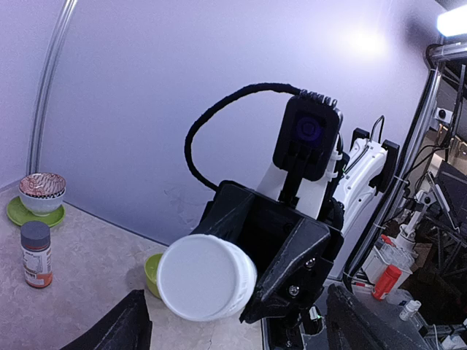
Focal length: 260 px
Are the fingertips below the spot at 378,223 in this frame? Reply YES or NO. YES
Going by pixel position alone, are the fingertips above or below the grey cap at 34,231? below
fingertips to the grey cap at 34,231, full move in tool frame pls 30.4 centimetres to the left, 12.3 centimetres down and 17.5 centimetres forward
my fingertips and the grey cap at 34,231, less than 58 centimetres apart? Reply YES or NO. YES
